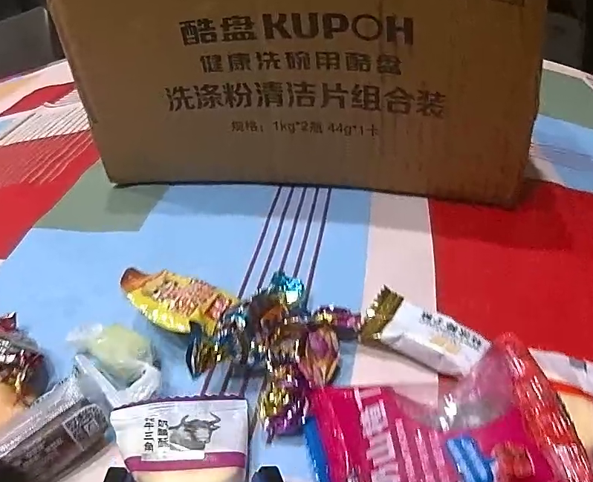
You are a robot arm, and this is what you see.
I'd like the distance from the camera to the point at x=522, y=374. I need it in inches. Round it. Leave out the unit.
5
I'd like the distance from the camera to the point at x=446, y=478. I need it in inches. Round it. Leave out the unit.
4
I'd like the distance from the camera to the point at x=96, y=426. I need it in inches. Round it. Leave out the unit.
5
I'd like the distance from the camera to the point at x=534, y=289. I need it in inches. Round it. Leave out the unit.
7
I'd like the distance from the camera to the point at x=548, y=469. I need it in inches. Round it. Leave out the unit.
4
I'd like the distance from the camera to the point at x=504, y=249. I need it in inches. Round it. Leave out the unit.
8
